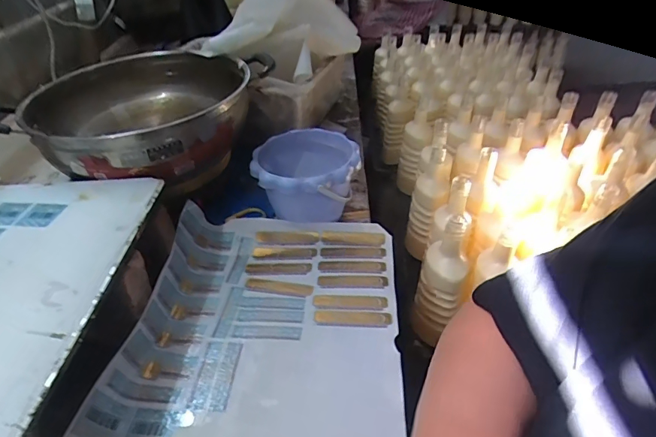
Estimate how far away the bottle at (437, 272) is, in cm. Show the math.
Edge pixels: (461, 215), (422, 342)
Actual size ≈ 21.8 cm
Size in the image = √((461 - 422)² + (342 - 215)²) = 133 px
Focal length ≈ 430 px
Depth = focal length · actual size / size in the image = 430 · 21.8 / 133 = 70.5 cm
